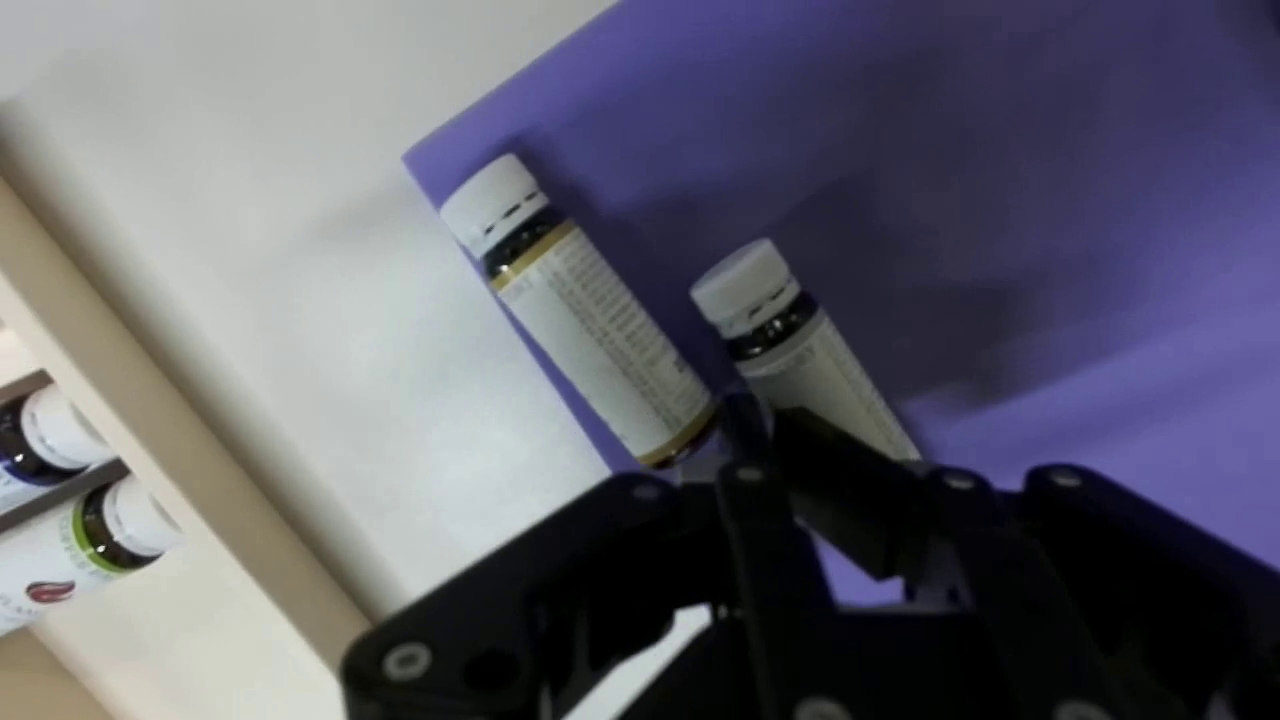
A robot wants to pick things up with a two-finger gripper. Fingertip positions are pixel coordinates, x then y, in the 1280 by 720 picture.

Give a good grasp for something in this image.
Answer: [[518, 368], [666, 254]]

